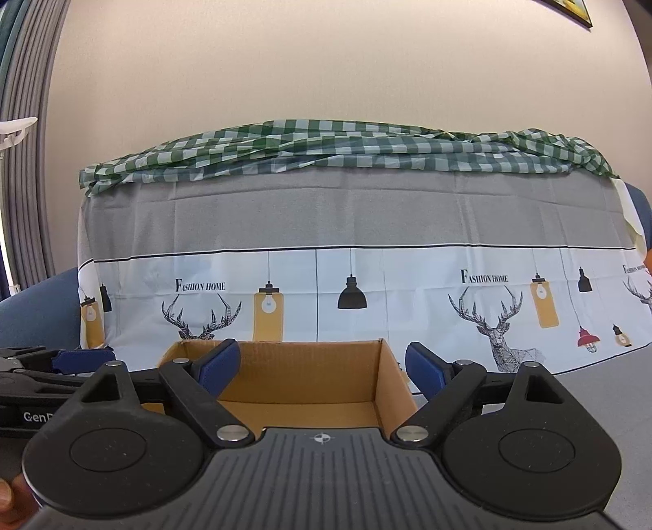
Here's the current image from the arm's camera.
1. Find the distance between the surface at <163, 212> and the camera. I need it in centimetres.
61.9
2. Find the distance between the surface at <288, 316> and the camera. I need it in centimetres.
60.6
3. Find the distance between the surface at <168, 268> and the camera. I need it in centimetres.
62.1
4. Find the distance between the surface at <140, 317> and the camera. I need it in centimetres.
60.2
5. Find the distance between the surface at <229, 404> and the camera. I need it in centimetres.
39.8
